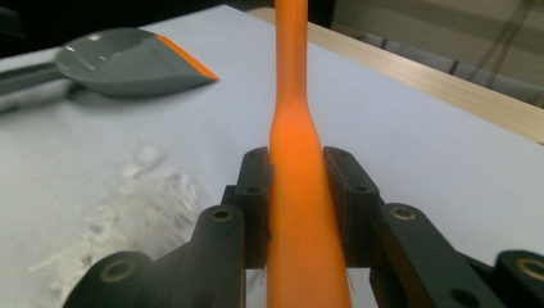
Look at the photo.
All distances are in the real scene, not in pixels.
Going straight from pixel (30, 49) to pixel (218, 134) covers 48.3 centimetres.
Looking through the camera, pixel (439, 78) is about 36.2 centimetres away.
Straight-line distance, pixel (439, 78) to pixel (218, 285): 40.6 centimetres.
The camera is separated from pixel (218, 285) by 4.9 centimetres.
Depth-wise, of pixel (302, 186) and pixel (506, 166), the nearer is pixel (302, 186).
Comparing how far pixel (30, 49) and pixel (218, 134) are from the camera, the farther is pixel (30, 49).
